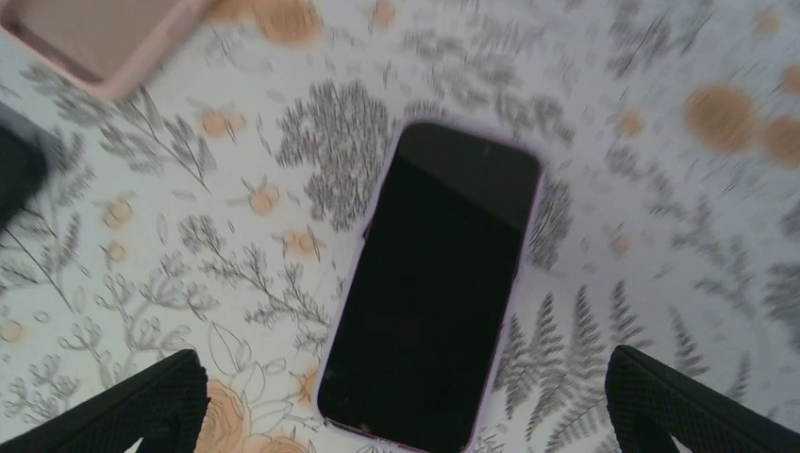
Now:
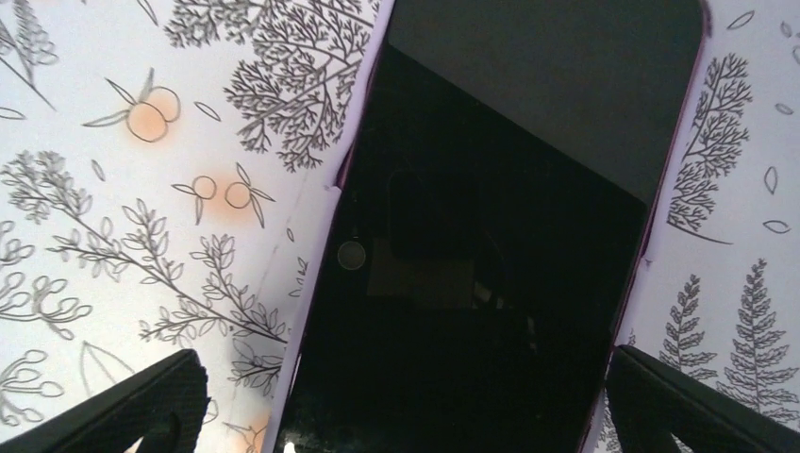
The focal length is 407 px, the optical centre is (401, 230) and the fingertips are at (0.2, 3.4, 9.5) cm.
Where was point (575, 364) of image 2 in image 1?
[483, 334]
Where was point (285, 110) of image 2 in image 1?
[335, 199]
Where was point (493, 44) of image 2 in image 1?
[442, 174]
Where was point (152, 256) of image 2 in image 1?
[256, 274]
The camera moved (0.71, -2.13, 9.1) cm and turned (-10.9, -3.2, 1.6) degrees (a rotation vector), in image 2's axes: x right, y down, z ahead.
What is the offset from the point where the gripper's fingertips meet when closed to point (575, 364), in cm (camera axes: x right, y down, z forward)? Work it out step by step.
Match in image 1: (483, 334)
Lens distortion: small
With the camera's turn undone = (483, 334) rotated by (10.9, 3.2, -1.6) degrees = (506, 253)
Disparity in y = 253 − 364 = -111 px
Pixels from centre = 253 − 230 = 23 px
Depth = (focal length × move down − pixels from centre × move ahead) ÷ disparity = (407 × (-2.13) − 23 × 9.1) ÷ (-111) = (-866.91 − 209.3) ÷ (-111) = -1076.21 ÷ (-111) = 9.7 cm
Right of the camera = (x − centre x) × depth ÷ focal length = (575 − 401) × 9.7 ÷ 407 = 4.1 cm
Down from the camera = (y − centre y) × depth ÷ focal length = (364 − 230) × 9.7 ÷ 407 = 3.2 cm
From the fingertips = (right, down, depth) − fingertips = (4.1, 3.2, 9.7) − (0.2, 3.4, 9.5) = (3.9, -0.2, 0.2) cm
Would the fingertips close on that exact spot? maybe
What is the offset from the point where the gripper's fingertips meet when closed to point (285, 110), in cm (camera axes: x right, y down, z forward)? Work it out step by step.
Match in image 1: (335, 199)
Lens distortion: small
With the camera's turn undone = (335, 199) rotated by (10.9, 3.2, -1.6) degrees = (354, 121)
Disparity in x = 354 − 285 = 69 px
Pixels from centre = 354 − 401 = -47 px
Depth = (focal length × move right − pixels from centre × move ahead) ÷ disparity = (407 × 0.71 − (-47) × 9.1) ÷ 69 = (288.97 − (-427.7)) ÷ 69 = 716.67 ÷ 69 = 10.4 cm
Right of the camera = (x − centre x) × depth ÷ focal length = (285 − 401) × 10.4 ÷ 407 = -3.0 cm
Down from the camera = (y − centre y) × depth ÷ focal length = (110 − 230) × 10.4 ÷ 407 = -3.1 cm
From the fingertips = (right, down, depth) − fingertips = (-3.0, -3.1, 10.4) − (0.2, 3.4, 9.5) = (-3.2, -6.5, 0.9) cm
Would the fingertips close on that exact spot? no
